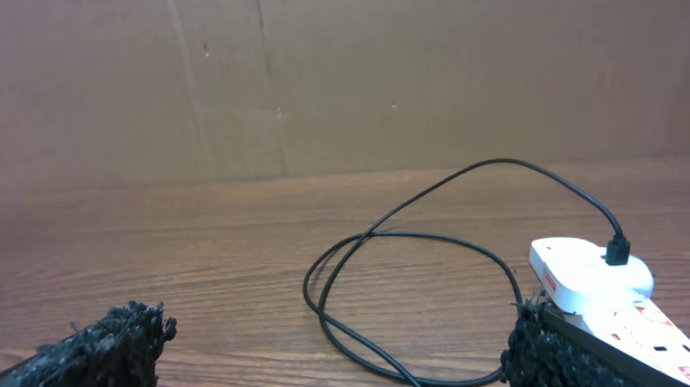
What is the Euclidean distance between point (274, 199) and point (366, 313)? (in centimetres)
~28.9 cm

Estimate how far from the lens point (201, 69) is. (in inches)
~22.9 in

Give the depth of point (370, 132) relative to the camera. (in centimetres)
~60.6 cm

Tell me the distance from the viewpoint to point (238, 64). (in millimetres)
~575 mm

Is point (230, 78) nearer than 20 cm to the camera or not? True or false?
False

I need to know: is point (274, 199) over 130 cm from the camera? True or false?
False

